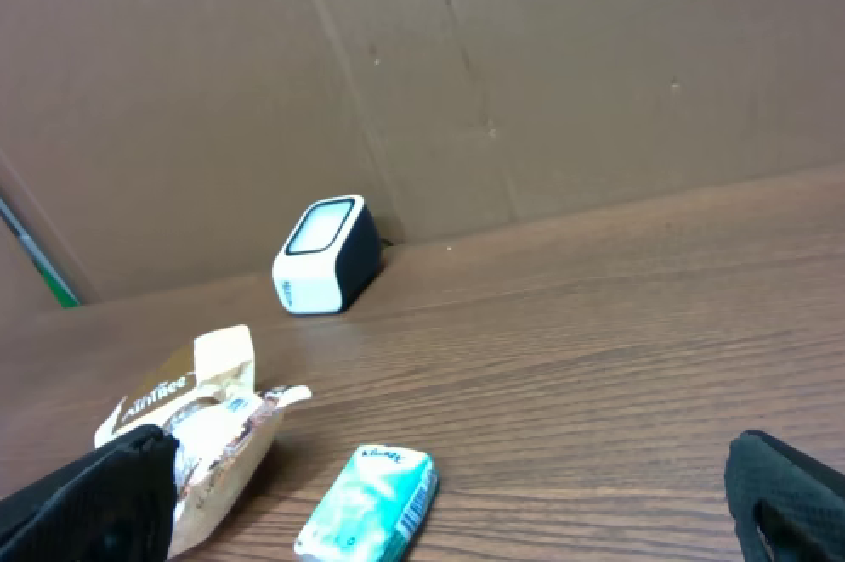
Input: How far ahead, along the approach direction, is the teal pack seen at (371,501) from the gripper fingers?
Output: Roughly 14.5 centimetres ahead of the tips.
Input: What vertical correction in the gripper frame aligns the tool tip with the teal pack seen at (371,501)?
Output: It's 17.7 centimetres down.
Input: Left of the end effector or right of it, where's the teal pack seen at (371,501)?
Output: The teal pack seen at (371,501)? left.
